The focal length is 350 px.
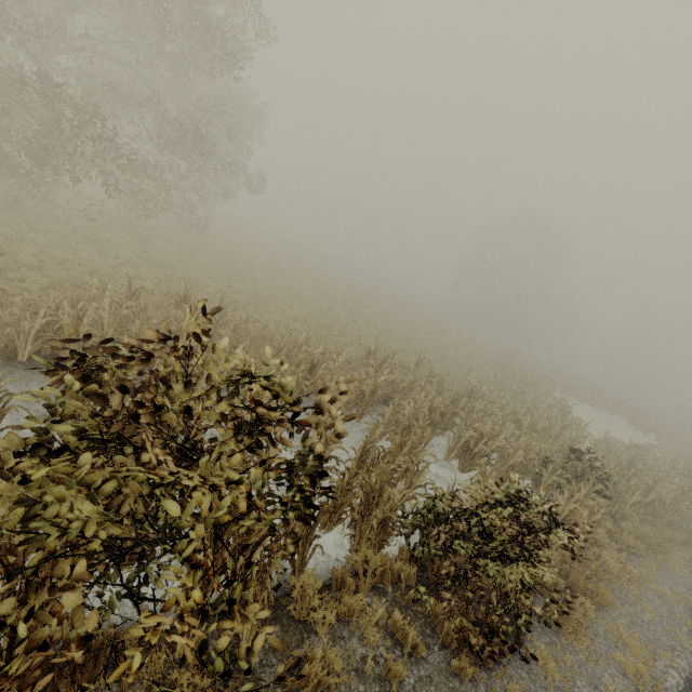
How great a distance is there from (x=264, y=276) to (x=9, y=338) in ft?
52.5

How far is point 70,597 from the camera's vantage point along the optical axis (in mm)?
2139

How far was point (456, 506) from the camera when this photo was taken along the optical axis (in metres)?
6.57

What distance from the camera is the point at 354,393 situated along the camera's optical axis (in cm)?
988

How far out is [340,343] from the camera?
660 inches

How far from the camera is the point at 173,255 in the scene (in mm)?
18844

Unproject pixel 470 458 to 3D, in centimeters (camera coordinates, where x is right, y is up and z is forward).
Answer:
(388, -351, 1074)

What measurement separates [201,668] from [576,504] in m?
8.43

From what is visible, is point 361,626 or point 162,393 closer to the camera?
point 162,393

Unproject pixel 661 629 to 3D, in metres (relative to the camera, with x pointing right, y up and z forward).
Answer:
(7.01, -6.31, 7.70)

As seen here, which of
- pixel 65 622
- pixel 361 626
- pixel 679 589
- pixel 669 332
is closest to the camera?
pixel 65 622

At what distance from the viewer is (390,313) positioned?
1265 inches

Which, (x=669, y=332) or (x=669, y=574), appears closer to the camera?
(x=669, y=574)

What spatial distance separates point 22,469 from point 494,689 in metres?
6.41

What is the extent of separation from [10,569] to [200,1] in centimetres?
1745

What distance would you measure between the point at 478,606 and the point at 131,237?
67.9 ft

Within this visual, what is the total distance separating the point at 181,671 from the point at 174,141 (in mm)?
20517

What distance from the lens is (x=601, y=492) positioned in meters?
10.6

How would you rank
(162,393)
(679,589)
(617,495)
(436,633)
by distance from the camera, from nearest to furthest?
1. (162,393)
2. (436,633)
3. (679,589)
4. (617,495)

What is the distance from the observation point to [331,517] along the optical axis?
21.2 feet

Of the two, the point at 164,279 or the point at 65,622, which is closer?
the point at 65,622

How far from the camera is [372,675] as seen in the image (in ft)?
14.7
